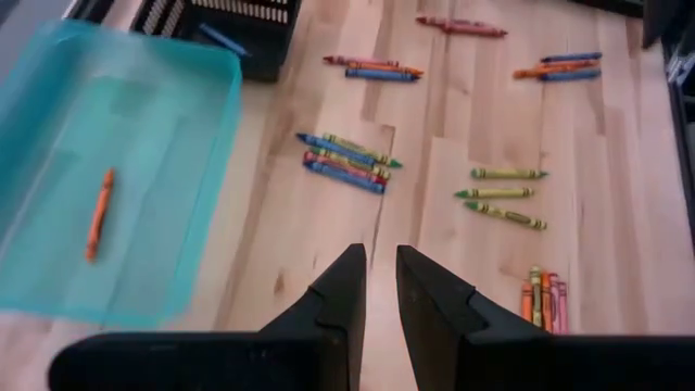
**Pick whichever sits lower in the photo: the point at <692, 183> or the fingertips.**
the fingertips

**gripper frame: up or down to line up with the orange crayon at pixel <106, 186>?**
down

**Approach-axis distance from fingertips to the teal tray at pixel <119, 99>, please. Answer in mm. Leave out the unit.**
290

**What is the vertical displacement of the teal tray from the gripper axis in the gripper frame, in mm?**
up: 28

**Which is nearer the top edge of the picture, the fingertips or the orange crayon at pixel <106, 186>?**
the orange crayon at pixel <106, 186>

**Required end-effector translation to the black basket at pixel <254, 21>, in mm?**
left: 128 / up: 113 / forward: 376

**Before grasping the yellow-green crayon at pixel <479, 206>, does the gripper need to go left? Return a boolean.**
false

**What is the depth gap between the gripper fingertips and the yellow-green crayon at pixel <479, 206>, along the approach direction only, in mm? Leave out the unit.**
257

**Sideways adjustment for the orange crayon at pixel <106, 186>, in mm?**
left: 247

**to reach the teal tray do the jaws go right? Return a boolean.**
false

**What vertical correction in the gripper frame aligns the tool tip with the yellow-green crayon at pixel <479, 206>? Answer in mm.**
down: 82

